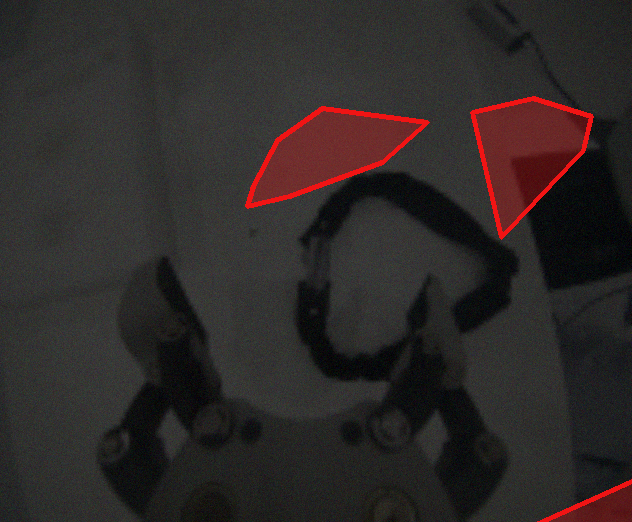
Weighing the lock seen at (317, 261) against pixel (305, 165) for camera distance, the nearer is the lock seen at (317, 261).
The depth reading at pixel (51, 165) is 22.8 cm.
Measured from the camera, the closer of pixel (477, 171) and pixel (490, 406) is pixel (490, 406).
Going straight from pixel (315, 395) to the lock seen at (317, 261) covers 12.6 cm.
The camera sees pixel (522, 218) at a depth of 23.8 cm.
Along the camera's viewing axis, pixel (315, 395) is 21.9 cm out.
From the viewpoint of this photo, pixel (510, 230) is 23.7 cm away.
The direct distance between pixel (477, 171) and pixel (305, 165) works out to 18.6 cm.
